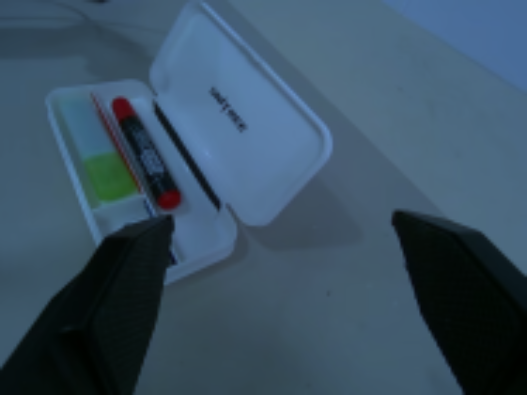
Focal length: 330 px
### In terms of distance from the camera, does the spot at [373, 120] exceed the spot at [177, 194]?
Yes.

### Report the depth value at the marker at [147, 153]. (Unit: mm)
255 millimetres.

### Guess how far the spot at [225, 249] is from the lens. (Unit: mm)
228 millimetres.

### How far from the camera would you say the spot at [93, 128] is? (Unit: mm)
266 millimetres.

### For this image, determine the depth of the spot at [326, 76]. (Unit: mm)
451 millimetres.

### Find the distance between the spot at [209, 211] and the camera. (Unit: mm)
253 millimetres.

